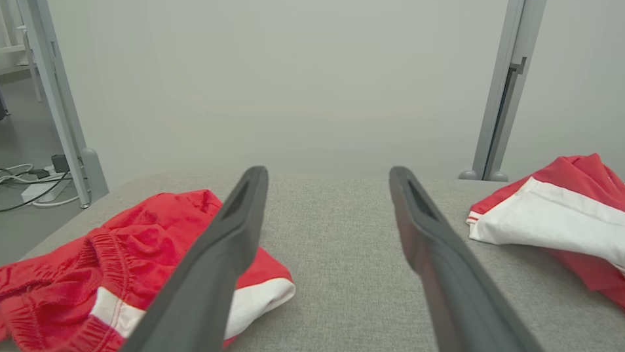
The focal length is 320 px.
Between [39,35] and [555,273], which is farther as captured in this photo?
[39,35]

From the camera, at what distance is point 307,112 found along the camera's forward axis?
2.362ft

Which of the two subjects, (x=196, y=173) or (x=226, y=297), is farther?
(x=196, y=173)

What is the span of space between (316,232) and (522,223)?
19.5 cm

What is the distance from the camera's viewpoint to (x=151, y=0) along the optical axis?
657 millimetres

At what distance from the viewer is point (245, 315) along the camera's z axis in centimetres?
21.4

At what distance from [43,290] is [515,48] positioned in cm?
77.0

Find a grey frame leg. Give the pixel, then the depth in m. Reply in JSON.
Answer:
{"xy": [53, 78], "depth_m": 0.813}

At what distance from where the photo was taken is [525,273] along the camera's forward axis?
272mm

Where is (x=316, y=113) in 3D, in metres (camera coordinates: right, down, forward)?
(0.008, -0.142, 0.717)

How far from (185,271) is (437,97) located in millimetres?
680

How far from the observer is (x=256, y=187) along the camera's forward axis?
0.093m

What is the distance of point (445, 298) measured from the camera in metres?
0.064

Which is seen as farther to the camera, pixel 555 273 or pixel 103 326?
pixel 555 273

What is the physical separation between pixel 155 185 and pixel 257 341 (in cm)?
31.7

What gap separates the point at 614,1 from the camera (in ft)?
1.688

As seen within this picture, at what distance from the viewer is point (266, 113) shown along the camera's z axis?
2.414 feet

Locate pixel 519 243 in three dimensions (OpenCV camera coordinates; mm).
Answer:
(204, 67, 305)
